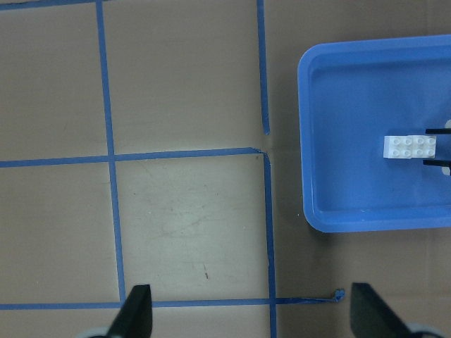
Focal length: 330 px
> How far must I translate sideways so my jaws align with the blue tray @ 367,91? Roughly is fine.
8 in right
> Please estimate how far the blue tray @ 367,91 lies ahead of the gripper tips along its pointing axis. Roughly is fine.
13 in
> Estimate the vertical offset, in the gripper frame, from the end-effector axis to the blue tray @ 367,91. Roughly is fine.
5 in up
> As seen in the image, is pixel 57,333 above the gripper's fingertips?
no
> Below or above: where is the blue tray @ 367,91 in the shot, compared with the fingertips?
above
